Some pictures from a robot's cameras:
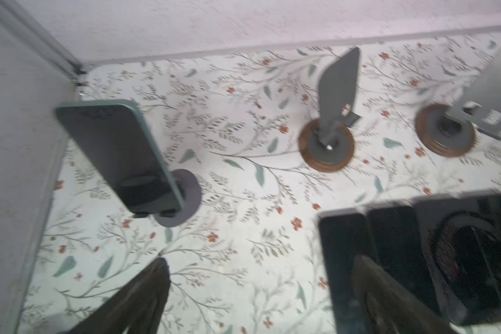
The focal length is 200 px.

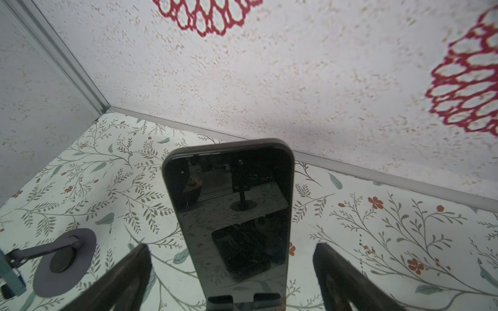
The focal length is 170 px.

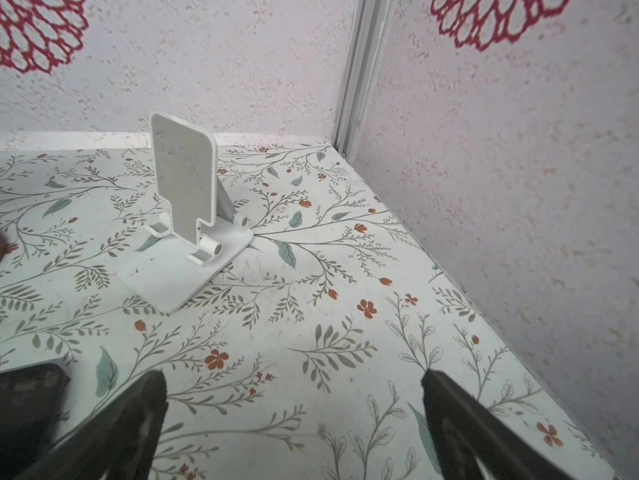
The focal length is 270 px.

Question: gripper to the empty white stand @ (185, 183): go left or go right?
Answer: left

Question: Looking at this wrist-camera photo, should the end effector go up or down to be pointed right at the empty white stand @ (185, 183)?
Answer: up

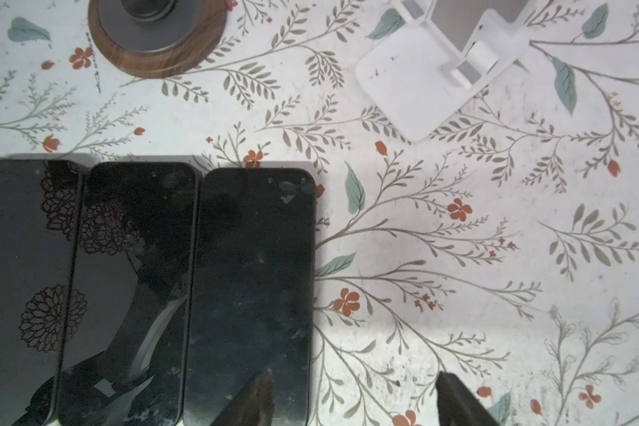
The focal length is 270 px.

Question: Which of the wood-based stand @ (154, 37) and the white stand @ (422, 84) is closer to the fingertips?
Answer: white stand

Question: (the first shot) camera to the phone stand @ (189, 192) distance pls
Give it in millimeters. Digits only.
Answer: 317

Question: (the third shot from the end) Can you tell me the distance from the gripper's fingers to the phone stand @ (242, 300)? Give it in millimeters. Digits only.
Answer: 97

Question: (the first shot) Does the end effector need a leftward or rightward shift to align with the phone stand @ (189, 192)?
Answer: left

